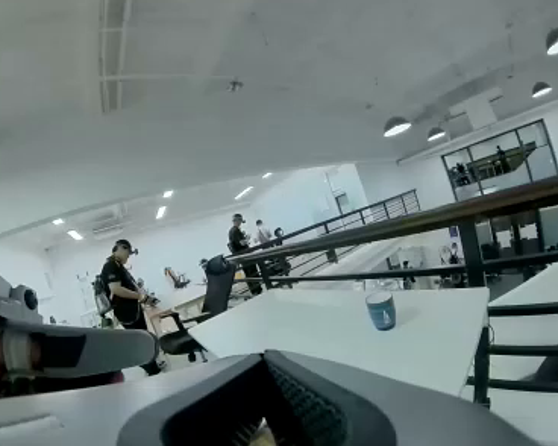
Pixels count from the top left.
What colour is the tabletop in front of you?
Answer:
White
distance camera the spot at pixel (346, 241)
Give it in m. No need to be exact.
Answer:
about 1.1m
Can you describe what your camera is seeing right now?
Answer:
I see a bright, white-walled indoor workspace with a cup on a white table, a dark railing beside it, and several people standing in the background.
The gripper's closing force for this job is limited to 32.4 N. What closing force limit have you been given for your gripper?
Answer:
My gripper's closing force is limited to 32.4 N.
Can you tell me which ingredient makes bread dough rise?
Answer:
Yeast
From the viewpoint of this shot, is the cup near (381, 307) under 1m away? True or false?
Answer:
true
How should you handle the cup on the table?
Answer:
Grip it gently and keep it upright
